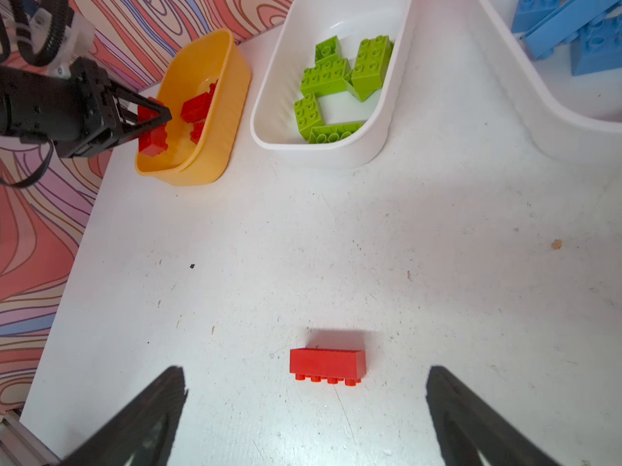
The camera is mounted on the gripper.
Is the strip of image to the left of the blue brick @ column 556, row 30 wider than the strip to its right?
yes

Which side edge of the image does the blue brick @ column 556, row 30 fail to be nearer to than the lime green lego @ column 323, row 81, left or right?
left

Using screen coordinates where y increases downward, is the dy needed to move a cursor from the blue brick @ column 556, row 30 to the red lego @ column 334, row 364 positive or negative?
positive

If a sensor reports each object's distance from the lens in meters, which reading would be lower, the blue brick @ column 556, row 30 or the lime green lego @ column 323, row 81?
the blue brick

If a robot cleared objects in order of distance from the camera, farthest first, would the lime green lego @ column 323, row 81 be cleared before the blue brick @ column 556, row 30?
yes

